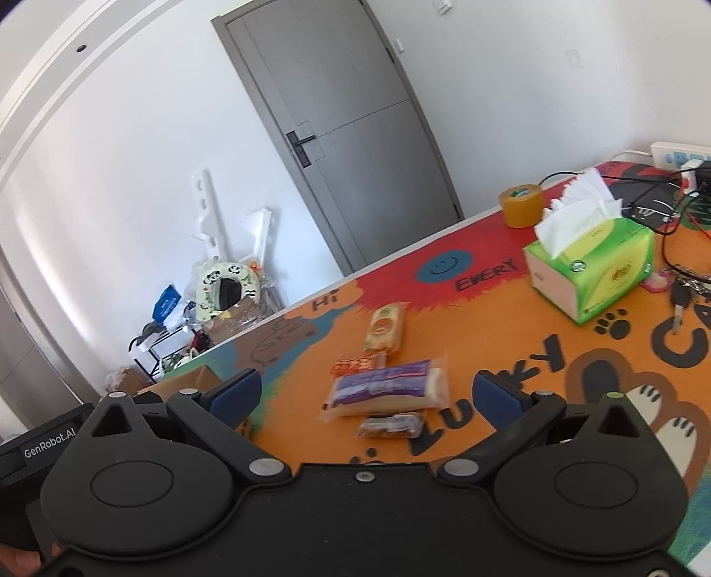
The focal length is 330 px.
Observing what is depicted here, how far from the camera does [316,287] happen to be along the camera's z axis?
2087mm

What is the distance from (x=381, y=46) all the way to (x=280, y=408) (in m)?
1.947

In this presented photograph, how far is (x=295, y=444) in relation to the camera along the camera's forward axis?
32.3cm

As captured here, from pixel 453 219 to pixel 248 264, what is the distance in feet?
4.186

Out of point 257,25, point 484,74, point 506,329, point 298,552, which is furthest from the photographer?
point 257,25

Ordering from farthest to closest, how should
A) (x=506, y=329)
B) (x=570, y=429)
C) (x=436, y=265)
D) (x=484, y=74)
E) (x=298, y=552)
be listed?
(x=484, y=74) > (x=436, y=265) > (x=506, y=329) > (x=570, y=429) > (x=298, y=552)

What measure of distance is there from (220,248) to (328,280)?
27.29 inches

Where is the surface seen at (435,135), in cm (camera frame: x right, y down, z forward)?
(40.7, -91.8, 174.6)

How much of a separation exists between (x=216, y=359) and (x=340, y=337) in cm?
28.3

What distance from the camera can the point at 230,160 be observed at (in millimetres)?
1687

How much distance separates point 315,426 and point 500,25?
1.087 metres

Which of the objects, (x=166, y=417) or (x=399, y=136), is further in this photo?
(x=399, y=136)

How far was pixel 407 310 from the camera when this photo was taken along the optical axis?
0.445m

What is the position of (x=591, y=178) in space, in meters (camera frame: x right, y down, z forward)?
(0.242, -0.123, 0.279)

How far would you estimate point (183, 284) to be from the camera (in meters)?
1.940

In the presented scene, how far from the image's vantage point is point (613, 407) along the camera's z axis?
0.227ft

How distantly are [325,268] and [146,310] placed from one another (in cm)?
131.4

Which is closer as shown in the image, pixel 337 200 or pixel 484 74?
pixel 484 74

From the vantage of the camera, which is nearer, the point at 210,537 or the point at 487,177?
the point at 210,537

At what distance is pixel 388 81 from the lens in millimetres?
1627

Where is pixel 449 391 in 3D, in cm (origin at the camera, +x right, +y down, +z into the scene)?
(8.0, 9.3, 29.8)

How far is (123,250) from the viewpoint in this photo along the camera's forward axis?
5.818ft

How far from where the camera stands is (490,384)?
10.8cm
